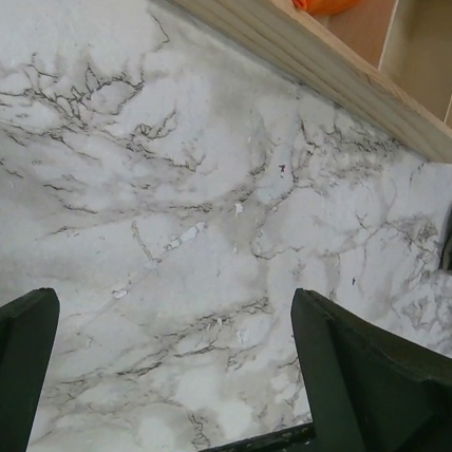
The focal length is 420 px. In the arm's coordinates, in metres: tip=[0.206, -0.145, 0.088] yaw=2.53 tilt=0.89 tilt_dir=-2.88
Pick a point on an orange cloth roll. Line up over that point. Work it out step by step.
Orange cloth roll: pixel (326, 6)
Spot straight below the gripper: (83, 255)
Gap right in the picture ≈ 0.133 m
Gap up in the picture ≈ 0.129 m
Picture right, in the arm's axes = (cos(yaw), sin(yaw)) = (cos(2.53), sin(2.53)) = (-0.819, 0.574)
Picture up, in the arm's axes = (-sin(yaw), cos(yaw)) = (-0.574, -0.819)
Move = gap right × picture right + gap up × picture up = 0.133 × (-0.819, 0.574) + 0.129 × (-0.574, -0.819) = (-0.183, -0.029) m
Target = tip + move = (0.206, -0.145) + (-0.183, -0.029) = (0.023, -0.174) m
Length of the move = √((-0.183)² + (-0.029)²) = 0.185 m
Lined up already (within 0.02 m)? 0.185 ≥ 0.02, so no
